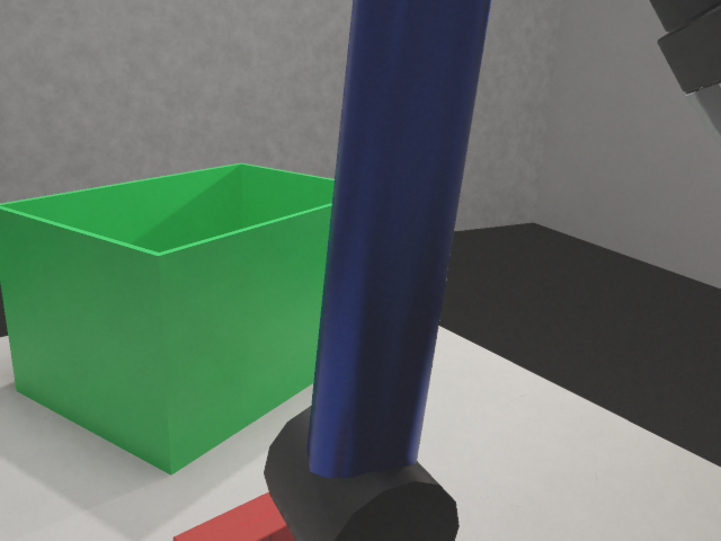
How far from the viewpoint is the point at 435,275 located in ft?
1.051

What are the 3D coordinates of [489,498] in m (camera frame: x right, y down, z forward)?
(0.121, 0.214, 0.603)

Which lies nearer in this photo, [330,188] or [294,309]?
[294,309]

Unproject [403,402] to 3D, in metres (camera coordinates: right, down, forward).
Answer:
(0.023, 0.069, 0.336)

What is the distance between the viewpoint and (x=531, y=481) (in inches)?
24.81

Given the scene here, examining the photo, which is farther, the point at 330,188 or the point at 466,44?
the point at 330,188

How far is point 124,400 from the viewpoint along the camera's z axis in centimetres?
62.6

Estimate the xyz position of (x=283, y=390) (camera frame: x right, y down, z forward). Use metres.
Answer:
(-0.089, 0.138, 0.742)

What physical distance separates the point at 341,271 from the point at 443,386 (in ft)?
1.689

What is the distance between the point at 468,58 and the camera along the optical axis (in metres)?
0.289

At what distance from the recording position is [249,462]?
638mm

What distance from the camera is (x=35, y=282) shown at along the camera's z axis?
2.168 ft

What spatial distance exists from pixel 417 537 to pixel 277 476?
90 mm

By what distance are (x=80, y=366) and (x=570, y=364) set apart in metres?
1.896

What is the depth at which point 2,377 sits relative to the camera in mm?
774

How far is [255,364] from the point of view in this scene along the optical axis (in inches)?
27.05

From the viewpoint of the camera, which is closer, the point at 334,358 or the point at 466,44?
the point at 466,44

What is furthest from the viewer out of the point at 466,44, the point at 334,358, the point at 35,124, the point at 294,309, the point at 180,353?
the point at 35,124

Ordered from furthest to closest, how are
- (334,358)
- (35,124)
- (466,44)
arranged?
(35,124)
(334,358)
(466,44)

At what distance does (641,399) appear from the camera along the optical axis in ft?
6.662

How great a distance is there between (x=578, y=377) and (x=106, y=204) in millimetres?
1774

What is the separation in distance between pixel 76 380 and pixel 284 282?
0.777ft

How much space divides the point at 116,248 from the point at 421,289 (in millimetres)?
355
